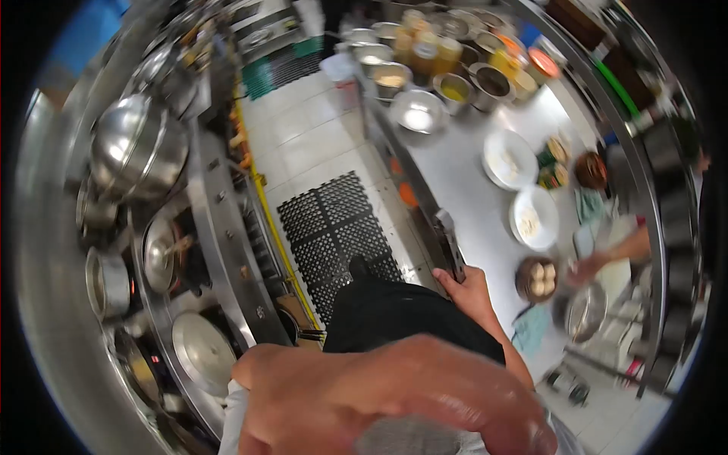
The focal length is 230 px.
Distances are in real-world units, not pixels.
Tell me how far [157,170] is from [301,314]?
3.423 ft

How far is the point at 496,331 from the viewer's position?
13.48 inches

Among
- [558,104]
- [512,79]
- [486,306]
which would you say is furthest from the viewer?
[558,104]

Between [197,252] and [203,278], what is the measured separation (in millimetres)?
102

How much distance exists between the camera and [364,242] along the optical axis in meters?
1.443

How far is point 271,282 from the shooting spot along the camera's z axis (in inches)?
58.60

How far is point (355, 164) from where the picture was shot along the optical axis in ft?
5.001

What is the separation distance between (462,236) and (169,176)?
1066 mm

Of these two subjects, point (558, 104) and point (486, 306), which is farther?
point (558, 104)

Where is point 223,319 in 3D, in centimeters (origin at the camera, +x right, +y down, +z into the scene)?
(-48.3, 33.6, 65.2)

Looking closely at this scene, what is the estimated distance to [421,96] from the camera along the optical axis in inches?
23.92

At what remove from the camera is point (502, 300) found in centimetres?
59.2

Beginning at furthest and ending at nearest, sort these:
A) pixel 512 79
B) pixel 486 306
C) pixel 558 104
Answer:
1. pixel 558 104
2. pixel 512 79
3. pixel 486 306

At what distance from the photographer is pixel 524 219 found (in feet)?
1.944

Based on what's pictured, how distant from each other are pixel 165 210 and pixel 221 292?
1.603 feet

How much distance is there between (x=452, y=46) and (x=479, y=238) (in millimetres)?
611

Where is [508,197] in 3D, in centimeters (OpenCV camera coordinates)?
(44.3, -7.6, 60.3)

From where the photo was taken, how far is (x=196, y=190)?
0.721 meters

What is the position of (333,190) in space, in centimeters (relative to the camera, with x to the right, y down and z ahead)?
(-18.6, -20.8, 150.2)

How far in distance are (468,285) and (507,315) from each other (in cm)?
35.8

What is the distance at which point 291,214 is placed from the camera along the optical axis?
149.3 centimetres

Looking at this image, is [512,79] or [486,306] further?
[512,79]

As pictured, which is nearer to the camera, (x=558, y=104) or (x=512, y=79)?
(x=512, y=79)
